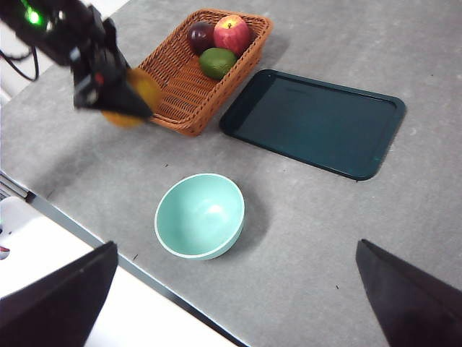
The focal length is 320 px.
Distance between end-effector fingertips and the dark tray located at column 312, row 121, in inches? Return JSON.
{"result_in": 17.2}

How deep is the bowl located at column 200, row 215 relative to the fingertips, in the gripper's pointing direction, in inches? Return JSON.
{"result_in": 12.2}

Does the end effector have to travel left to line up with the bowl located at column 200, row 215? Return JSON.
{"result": true}

